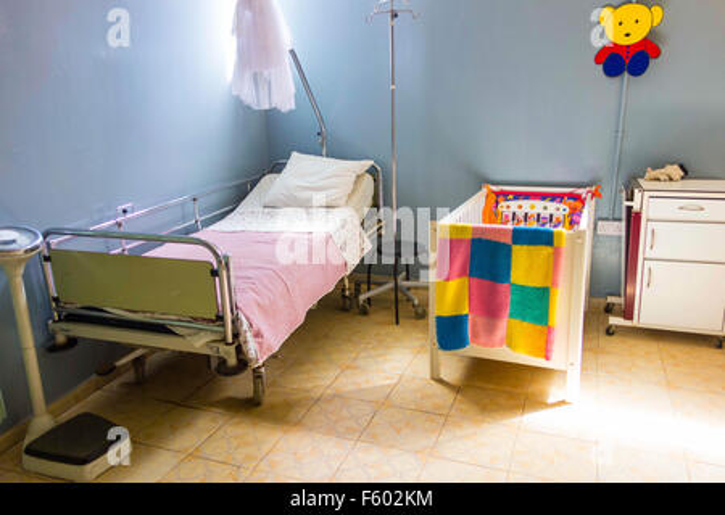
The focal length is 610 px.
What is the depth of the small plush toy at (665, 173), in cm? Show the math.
Edges: (644, 173), (687, 173)
Physical span: about 21.6 cm
Span in the image = 687 - 644 = 43 px
Distance = focal length * physical span / span in the image = 610 * 21.6 / 43 = 306.4 cm
